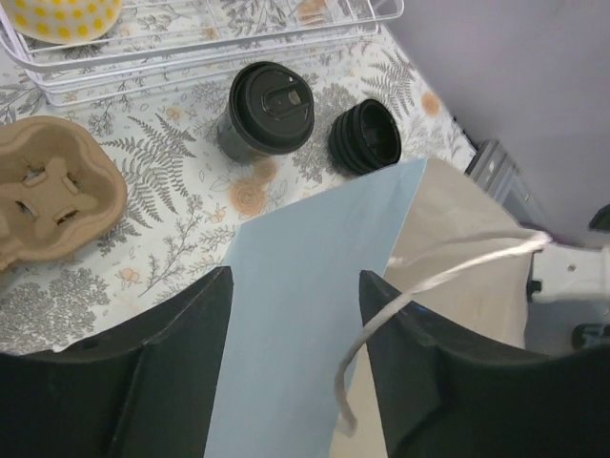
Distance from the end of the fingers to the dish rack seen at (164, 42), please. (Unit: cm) 37.9cm
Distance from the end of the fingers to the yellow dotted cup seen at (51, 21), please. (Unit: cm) 34.9cm
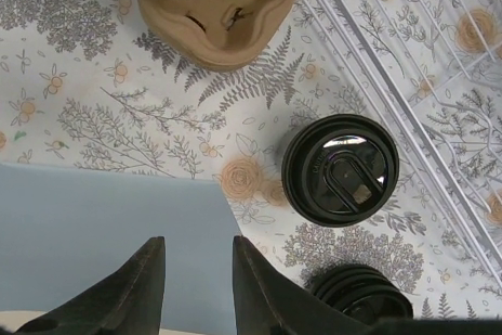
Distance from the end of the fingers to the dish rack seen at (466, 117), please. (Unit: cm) 39.2cm
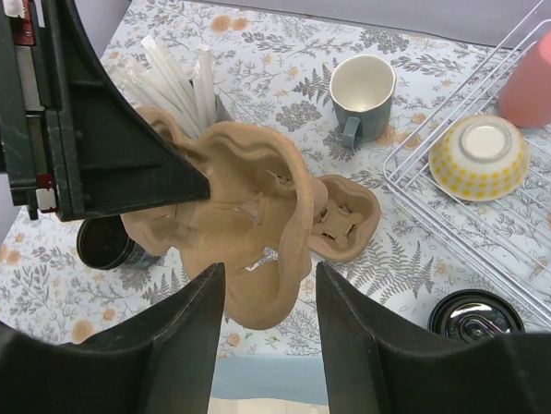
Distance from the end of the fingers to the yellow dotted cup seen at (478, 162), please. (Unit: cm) 39.4cm
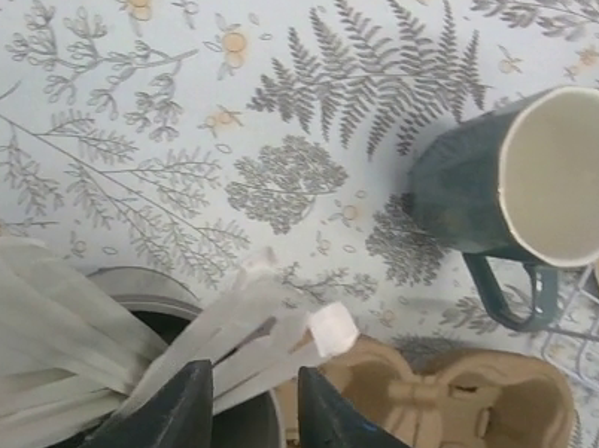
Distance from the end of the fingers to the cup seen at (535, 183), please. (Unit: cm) 21.0cm
